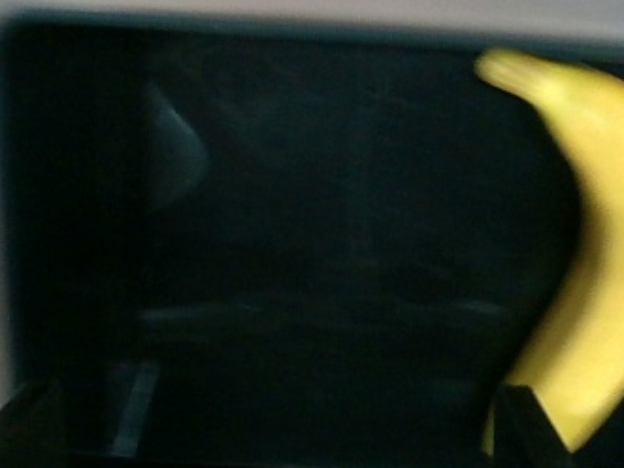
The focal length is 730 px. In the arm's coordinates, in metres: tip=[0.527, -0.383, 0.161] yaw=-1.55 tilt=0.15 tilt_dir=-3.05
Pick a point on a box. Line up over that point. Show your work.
Box: pixel (281, 195)
Going straight down, the gripper lands at: (297, 199)
Gap right in the image: about -0.007 m
Gap up in the image: about 0.002 m
Image right, in the arm's axes = (cos(yaw), sin(yaw)) = (cos(-1.55), sin(-1.55)) = (0.021, -1.000)
Image up, in the arm's axes = (-sin(yaw), cos(yaw)) = (1.000, 0.021)
Move = gap right * image right + gap up * image up = -0.007 * (0.021, -1.000) + 0.002 * (1.000, 0.021) = (0.002, 0.007) m
New position = tip + move = (0.527, -0.383) + (0.002, 0.007) = (0.529, -0.376) m
Length of the move = sqrt(0.002^2 + 0.007^2) = 0.007 m
Lined up already (within 0.02 m)? 0.007 < 0.02, so yes
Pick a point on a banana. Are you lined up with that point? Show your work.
Banana: pixel (623, 251)
Going straight down, the gripper lands at: (297, 199)
Gap right in the image: about 0.131 m
Gap up in the image: about -0.013 m
Image right, in the arm's axes = (cos(yaw), sin(yaw)) = (cos(-1.55), sin(-1.55)) = (0.021, -1.000)
Image up, in the arm's axes = (-sin(yaw), cos(yaw)) = (1.000, 0.021)
Move = gap right * image right + gap up * image up = 0.131 * (0.021, -1.000) + (-0.013) * (1.000, 0.021) = (-0.010, -0.131) m
New position = tip + move = (0.527, -0.383) + (-0.010, -0.131) = (0.517, -0.514) m
Length of the move = sqrt((-0.010)^2 + (-0.131)^2) = 0.131 m
Lined up (within 0.02 m)? 0.131 >= 0.02, so no
